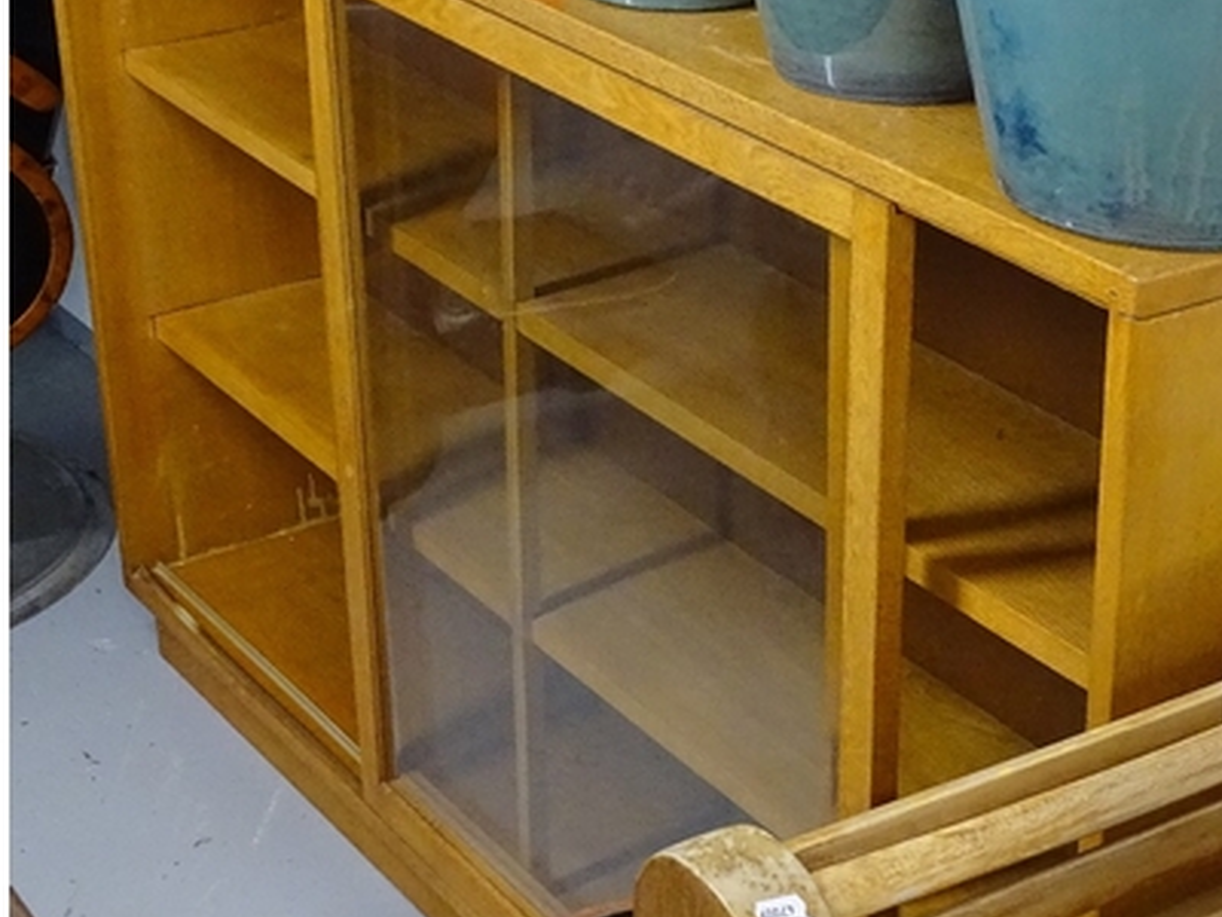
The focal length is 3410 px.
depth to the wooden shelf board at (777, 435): 291.5 centimeters
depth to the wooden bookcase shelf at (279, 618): 410.0 centimeters
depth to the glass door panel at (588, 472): 321.3 centimeters
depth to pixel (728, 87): 274.6 centimeters
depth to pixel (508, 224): 321.0 centimeters
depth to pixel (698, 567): 311.7 centimeters
